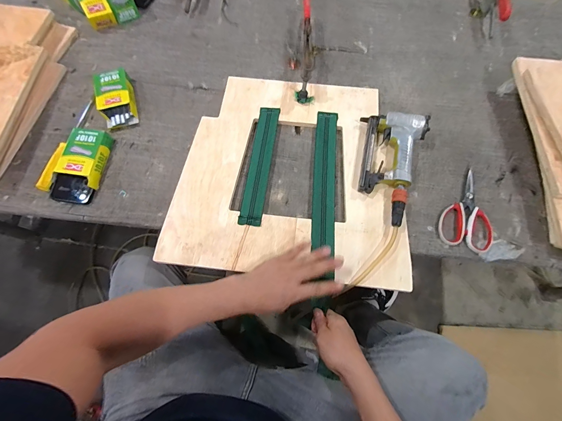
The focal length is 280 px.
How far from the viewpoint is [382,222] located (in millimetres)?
558

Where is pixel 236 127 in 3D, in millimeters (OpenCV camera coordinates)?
(-103, -194, 651)

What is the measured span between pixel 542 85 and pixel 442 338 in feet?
1.847

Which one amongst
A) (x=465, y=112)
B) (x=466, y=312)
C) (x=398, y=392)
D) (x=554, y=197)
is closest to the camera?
(x=398, y=392)

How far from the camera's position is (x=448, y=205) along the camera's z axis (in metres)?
0.583

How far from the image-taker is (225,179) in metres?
0.596

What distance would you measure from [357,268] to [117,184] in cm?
53.2

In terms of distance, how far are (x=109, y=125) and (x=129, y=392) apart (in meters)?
0.568

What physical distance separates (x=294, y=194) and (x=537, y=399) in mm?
1048

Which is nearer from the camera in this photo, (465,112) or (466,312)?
(465,112)

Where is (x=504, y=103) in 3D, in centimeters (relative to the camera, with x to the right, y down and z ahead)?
(54.0, -25.8, 67.7)

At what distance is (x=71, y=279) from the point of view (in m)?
1.064

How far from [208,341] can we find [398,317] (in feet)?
2.339

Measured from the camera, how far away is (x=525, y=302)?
100.3cm

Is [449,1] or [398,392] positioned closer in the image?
[398,392]

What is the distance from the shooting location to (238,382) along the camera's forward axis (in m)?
0.479

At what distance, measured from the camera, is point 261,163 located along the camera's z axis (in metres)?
0.608

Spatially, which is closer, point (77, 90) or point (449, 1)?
point (77, 90)

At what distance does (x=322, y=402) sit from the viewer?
452 millimetres

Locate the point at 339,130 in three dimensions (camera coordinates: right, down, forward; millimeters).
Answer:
(134, -184, 645)

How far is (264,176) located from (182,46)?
0.457m

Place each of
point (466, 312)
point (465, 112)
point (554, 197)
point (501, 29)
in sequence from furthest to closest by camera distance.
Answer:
point (466, 312)
point (501, 29)
point (465, 112)
point (554, 197)

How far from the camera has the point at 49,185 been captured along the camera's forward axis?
0.588 m
